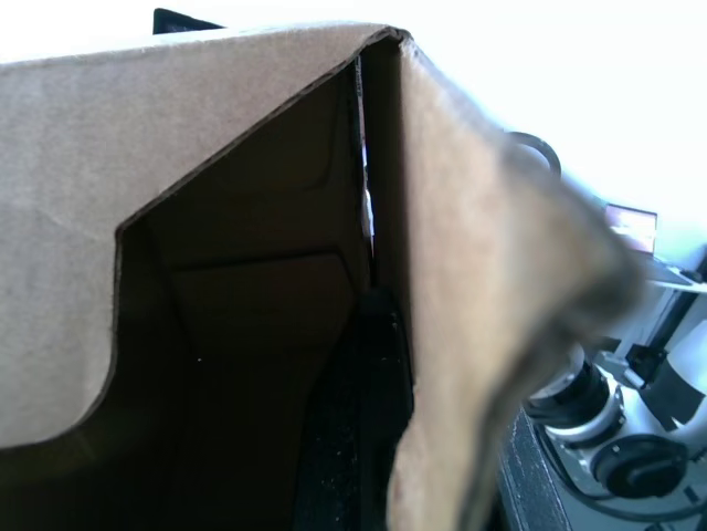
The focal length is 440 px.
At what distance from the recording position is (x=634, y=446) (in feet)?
0.994

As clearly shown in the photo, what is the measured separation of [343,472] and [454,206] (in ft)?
0.130

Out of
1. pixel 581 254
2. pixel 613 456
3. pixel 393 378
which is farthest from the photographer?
pixel 613 456

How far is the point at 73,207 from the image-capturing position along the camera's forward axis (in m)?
0.053

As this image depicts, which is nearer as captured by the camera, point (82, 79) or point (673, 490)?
point (82, 79)

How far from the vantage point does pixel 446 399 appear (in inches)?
2.36

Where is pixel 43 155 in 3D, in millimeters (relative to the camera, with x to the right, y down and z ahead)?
(-38, -13, 52)

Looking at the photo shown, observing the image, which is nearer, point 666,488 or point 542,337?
point 542,337

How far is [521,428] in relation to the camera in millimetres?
68

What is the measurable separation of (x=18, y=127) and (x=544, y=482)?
0.265 ft

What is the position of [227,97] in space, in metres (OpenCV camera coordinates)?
(-0.016, -0.020, 0.053)

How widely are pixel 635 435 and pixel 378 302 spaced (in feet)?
1.042

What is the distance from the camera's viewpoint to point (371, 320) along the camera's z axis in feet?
0.256

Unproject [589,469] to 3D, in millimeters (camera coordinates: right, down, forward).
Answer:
(168, 146, 310)

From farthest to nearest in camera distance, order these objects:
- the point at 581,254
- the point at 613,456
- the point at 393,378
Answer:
the point at 613,456
the point at 393,378
the point at 581,254

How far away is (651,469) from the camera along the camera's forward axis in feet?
0.989

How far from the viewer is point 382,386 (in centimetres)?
6.7

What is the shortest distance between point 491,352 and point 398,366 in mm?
22

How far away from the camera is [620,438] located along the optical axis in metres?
0.305

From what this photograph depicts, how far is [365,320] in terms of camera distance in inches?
3.08

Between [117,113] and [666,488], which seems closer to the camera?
[117,113]

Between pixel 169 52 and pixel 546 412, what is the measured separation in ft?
1.047

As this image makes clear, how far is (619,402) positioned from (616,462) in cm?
4.2
